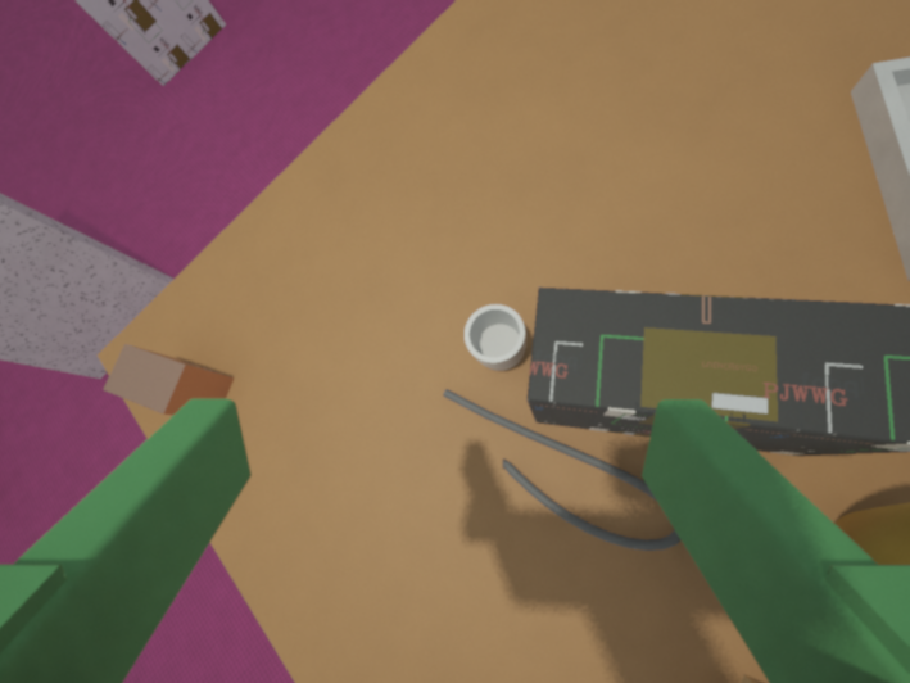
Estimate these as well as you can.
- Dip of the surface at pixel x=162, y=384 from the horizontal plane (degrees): 0
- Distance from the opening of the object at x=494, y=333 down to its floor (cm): 3.0
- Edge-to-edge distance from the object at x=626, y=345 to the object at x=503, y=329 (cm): 1.2
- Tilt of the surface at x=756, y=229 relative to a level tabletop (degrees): 0
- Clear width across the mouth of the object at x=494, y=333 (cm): 3.4
